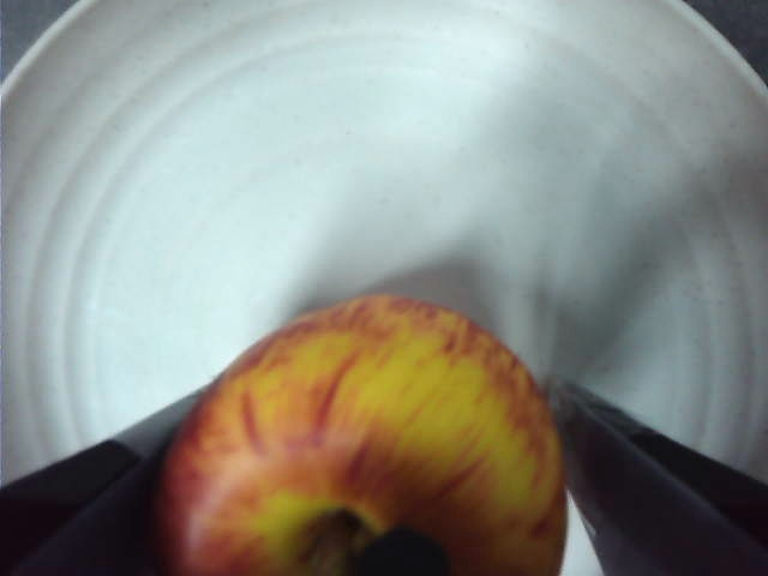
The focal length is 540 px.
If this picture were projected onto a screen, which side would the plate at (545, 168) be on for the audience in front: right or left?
Right
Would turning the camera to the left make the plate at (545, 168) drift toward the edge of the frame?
Yes
